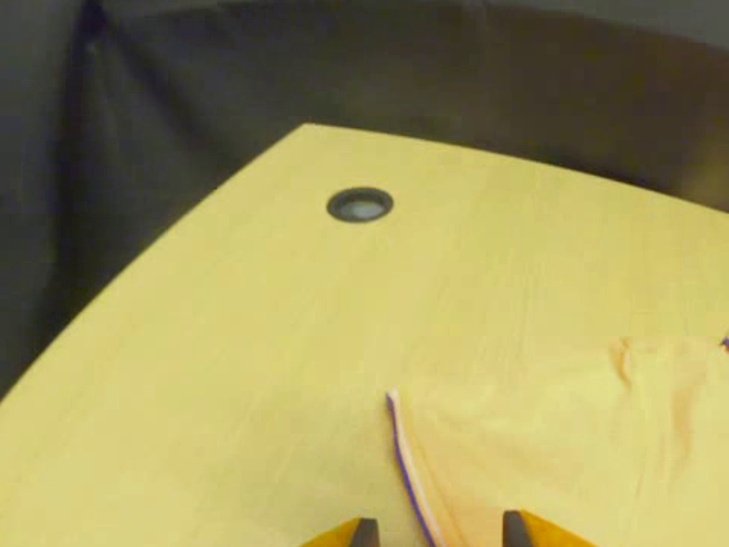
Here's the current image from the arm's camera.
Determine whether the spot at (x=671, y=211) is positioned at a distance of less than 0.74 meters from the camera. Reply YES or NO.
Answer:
YES
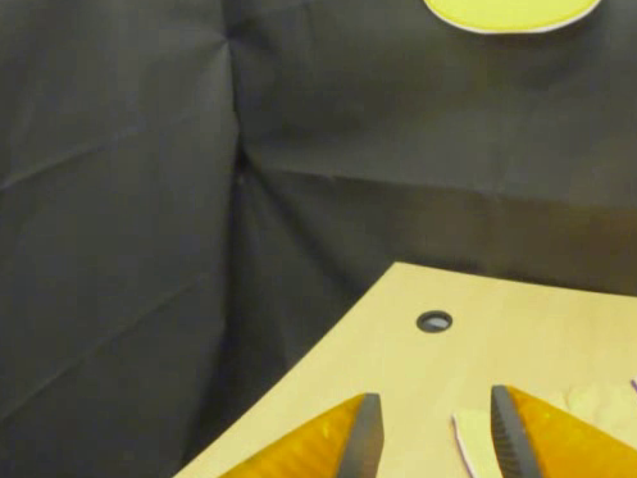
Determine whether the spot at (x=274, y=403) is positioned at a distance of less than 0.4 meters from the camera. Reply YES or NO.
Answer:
NO
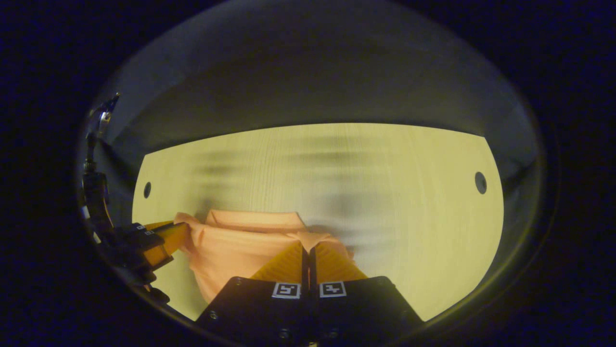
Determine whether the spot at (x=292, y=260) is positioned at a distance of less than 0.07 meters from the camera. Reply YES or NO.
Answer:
NO
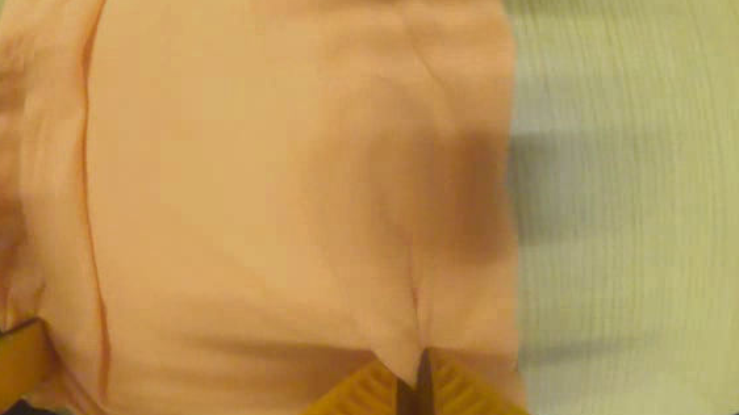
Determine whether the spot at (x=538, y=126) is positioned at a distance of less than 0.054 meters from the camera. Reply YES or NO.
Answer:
NO
